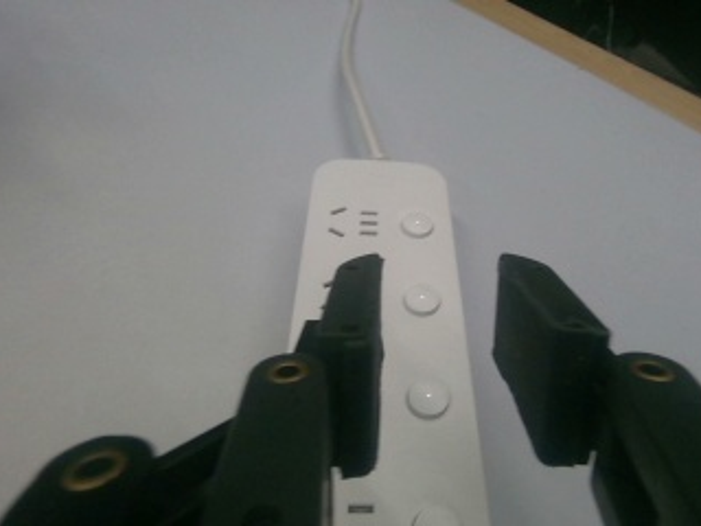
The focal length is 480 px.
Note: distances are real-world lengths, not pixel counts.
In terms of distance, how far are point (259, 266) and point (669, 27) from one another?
6.154ft

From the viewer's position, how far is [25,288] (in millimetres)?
224

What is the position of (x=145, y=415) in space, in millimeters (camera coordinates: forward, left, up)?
(188, 78, -59)

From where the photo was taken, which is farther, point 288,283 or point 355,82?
point 355,82

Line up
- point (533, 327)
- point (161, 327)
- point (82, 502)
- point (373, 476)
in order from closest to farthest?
point (82, 502) < point (533, 327) < point (373, 476) < point (161, 327)

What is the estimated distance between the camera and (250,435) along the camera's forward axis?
2.41 inches

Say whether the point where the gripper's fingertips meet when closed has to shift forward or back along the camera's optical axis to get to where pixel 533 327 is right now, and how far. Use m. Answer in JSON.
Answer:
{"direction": "back", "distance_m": 0.034}

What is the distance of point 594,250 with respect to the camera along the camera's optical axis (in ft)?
0.83

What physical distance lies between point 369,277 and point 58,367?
0.17 metres

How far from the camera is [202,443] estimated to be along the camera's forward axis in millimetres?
70

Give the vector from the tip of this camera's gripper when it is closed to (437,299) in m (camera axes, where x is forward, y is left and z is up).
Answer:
(0.075, -0.017, -0.006)

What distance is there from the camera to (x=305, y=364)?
7.4 cm

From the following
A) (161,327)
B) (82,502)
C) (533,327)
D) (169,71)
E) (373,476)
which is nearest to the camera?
(82,502)

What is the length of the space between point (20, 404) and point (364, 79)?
286 millimetres

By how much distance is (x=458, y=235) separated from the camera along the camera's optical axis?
0.26 m

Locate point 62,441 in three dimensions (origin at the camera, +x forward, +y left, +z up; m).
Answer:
(0.181, 0.105, -0.066)

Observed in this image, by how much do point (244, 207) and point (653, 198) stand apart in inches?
9.76

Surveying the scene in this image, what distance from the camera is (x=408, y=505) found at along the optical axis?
0.14 metres

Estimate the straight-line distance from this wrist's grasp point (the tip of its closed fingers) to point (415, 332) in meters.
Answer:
0.07

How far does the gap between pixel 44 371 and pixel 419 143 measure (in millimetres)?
233

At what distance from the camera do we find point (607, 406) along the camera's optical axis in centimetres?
6.7

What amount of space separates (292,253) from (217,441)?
17.5 cm

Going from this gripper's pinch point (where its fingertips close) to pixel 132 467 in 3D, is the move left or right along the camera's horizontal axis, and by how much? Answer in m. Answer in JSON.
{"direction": "left", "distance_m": 0.044}

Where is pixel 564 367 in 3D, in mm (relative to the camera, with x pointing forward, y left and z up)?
(72, -33, -16)

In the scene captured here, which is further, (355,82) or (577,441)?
(355,82)

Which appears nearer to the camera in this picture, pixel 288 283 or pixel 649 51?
pixel 288 283

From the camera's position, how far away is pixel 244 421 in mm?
64
